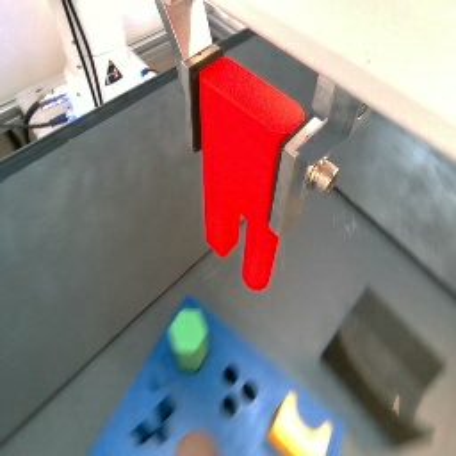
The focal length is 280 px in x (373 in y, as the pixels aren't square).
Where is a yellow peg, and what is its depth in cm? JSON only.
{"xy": [300, 428], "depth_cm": 26.9}
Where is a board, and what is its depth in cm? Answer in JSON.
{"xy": [154, 421], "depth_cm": 32.0}
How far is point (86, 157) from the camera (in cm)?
37.1
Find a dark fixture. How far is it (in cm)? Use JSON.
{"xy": [382, 364], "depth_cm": 39.1}
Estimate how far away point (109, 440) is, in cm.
30.5
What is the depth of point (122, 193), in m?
0.395
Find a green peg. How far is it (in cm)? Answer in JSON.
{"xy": [189, 335], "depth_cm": 30.9}
